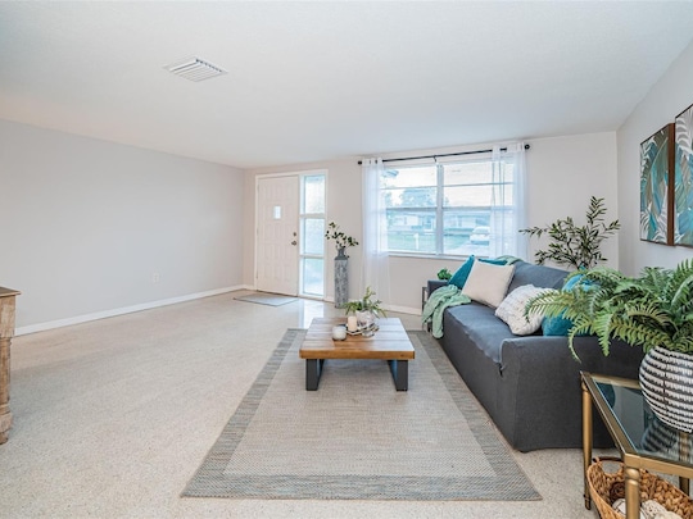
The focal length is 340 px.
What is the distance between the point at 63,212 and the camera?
405 cm

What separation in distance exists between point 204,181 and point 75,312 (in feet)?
8.52

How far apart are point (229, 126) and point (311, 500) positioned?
3.52 m

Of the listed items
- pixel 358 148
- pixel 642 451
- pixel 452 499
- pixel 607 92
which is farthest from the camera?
pixel 358 148

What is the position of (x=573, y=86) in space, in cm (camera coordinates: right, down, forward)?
(175, -133, 252)

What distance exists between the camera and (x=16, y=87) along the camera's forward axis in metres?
2.76

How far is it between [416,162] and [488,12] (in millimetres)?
2887

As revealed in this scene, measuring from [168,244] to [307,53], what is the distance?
4063 mm

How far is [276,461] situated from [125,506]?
622 millimetres

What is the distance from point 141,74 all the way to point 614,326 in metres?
3.16

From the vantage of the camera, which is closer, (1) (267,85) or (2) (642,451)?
(2) (642,451)

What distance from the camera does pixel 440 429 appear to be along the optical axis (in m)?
1.92

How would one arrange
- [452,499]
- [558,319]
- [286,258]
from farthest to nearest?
1. [286,258]
2. [558,319]
3. [452,499]

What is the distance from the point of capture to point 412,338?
140 inches

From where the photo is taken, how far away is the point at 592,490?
115 centimetres

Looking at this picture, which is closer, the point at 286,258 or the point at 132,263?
the point at 132,263

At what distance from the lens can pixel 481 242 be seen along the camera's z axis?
4272 millimetres

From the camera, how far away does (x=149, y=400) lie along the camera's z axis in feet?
7.57

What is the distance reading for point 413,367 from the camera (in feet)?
9.30

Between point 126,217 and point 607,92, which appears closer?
point 607,92

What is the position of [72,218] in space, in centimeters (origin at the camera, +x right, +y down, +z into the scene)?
(-324, -48, 413)

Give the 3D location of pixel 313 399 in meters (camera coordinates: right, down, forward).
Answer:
(-0.22, 0.95, 2.30)

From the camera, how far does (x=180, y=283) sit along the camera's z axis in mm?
5403
